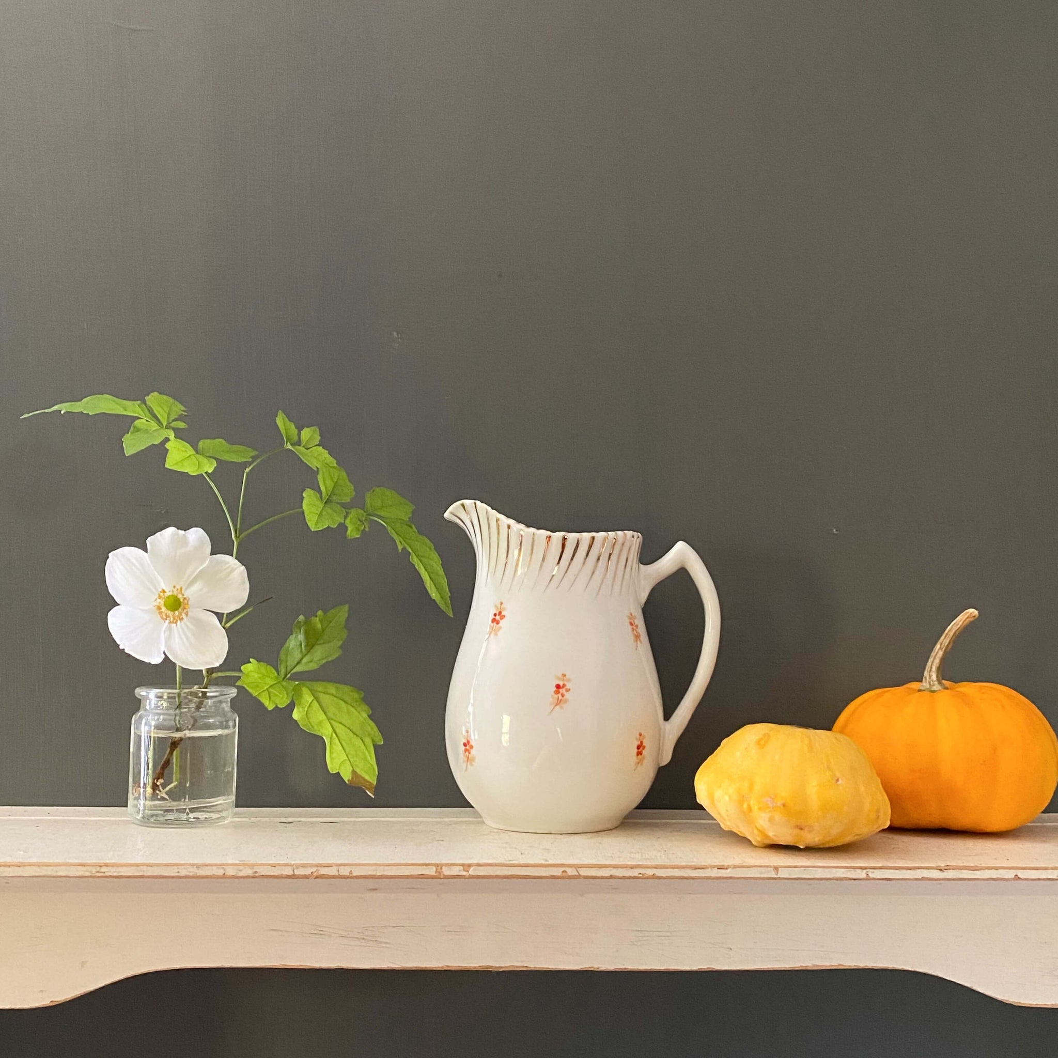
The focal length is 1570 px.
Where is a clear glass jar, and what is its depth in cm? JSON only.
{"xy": [183, 757], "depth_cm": 77.8}
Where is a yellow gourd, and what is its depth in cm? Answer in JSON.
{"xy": [791, 787], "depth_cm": 71.7}
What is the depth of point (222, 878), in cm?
70.5
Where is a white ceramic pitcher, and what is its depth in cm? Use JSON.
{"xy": [562, 674], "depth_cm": 76.0}
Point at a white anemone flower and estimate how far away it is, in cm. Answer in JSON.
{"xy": [173, 599], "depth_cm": 76.3}
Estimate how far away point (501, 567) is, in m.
0.787
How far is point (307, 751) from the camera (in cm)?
85.0
